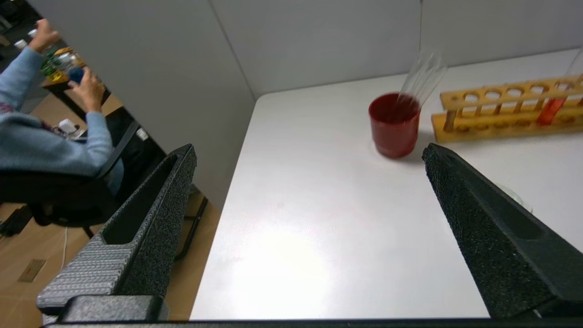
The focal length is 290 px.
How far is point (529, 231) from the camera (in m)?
0.07
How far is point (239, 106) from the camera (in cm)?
82.4
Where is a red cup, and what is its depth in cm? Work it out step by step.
Position in the image: (393, 116)
Edges: (392, 93), (401, 156)
Apparent size = √((401 − 392)² + (156 − 93)²) = 64 px
True size ≈ 11.1 cm
Distance from the camera = focal length × true size ÷ apparent size = 290 × 11.1 ÷ 64 = 50.3 cm
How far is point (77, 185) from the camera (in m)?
0.98
